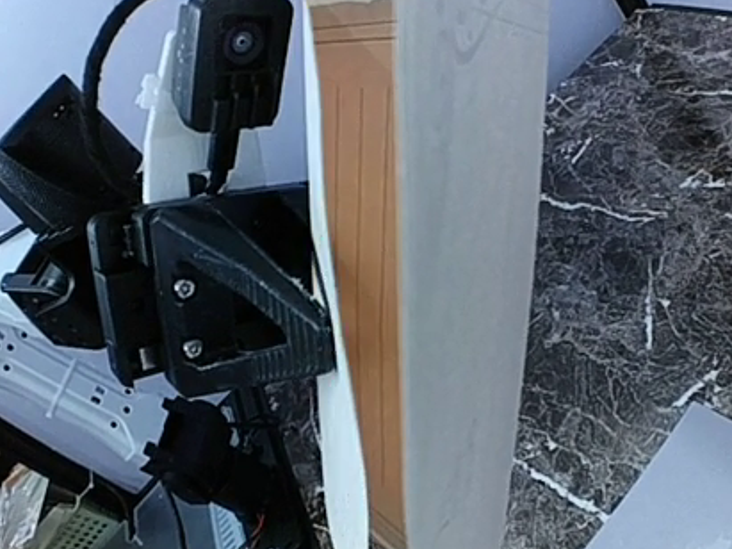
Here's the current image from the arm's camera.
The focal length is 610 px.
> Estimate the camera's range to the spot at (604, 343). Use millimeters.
Somewhere near 446 millimeters.
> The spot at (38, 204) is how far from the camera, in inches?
The camera is 10.2 inches from the spot at (38, 204).
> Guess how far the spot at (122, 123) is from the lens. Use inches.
Depth: 24.4 inches.
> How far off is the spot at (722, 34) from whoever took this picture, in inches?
Somewhere near 22.1 inches.
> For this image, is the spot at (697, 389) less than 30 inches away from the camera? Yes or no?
Yes.
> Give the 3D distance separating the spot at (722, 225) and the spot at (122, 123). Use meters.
~0.595 meters
